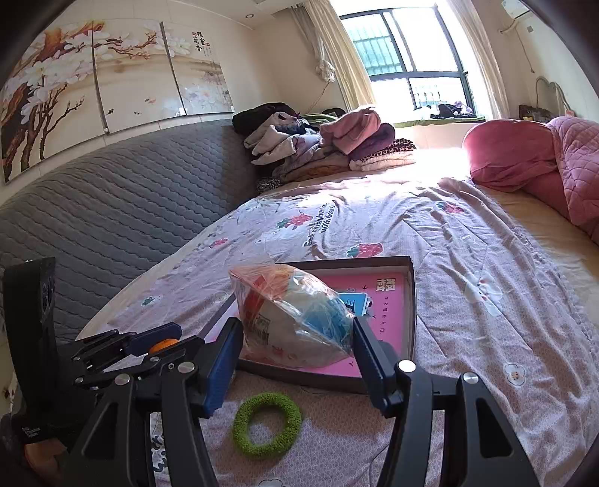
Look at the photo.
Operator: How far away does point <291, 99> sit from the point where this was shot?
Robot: 2.31 m
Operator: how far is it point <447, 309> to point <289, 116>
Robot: 1.46 m
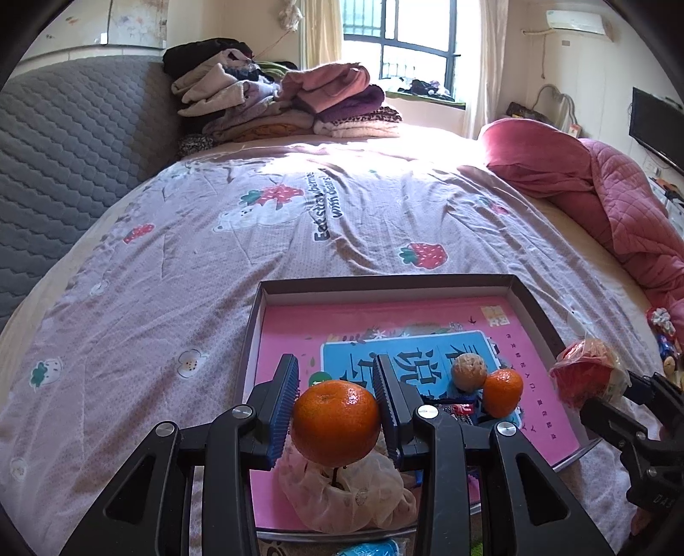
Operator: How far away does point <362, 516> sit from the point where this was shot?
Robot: 0.11 m
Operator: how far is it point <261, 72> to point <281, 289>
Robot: 1.33 m
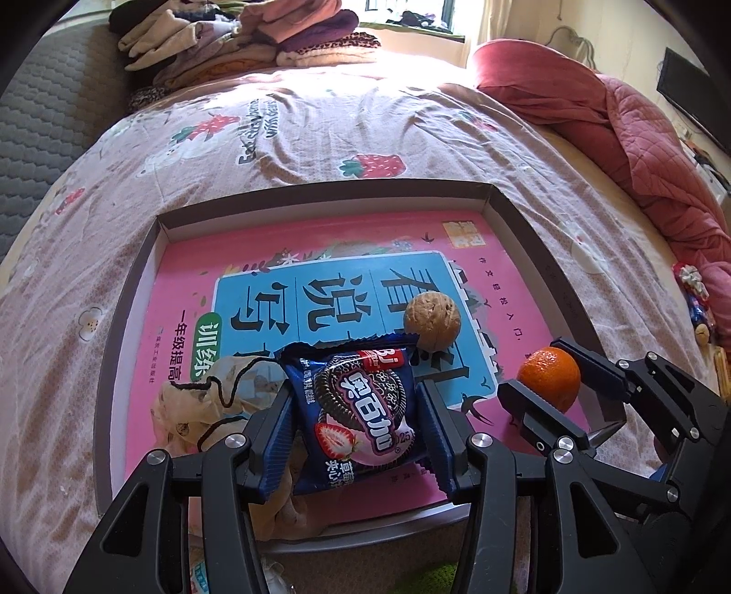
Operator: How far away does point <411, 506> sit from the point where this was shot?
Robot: 0.11 m
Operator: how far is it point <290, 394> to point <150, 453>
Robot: 0.06 m
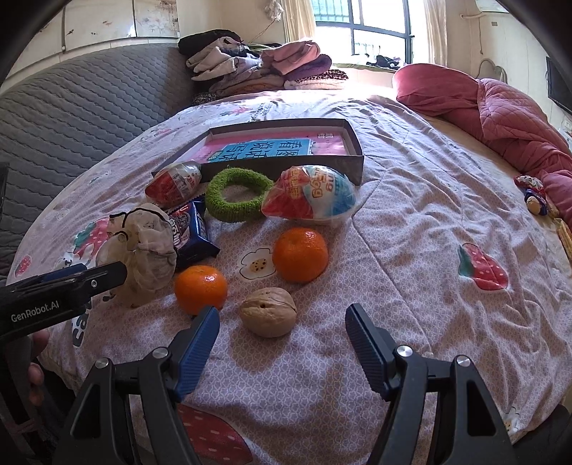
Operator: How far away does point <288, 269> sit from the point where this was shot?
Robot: 0.15 m
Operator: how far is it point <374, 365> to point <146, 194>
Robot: 0.27 m
